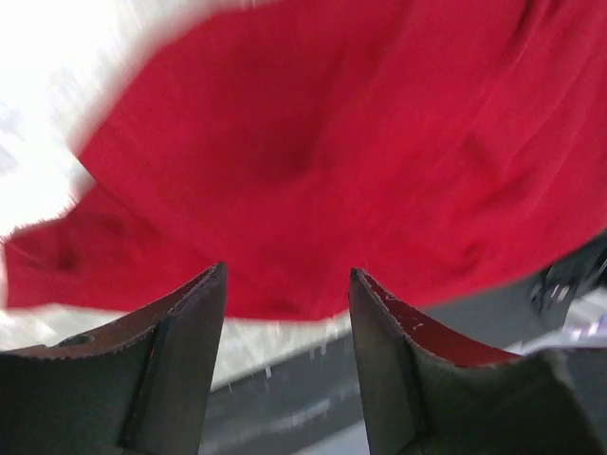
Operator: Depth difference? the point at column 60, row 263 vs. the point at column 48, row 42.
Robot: 3.9 cm.
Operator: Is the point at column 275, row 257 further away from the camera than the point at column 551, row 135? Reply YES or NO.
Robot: NO.
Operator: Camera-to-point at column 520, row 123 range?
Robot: 28.5 cm.
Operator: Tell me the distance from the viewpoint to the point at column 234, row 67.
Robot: 20.4 cm.
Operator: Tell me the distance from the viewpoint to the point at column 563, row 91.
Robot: 28.1 cm.
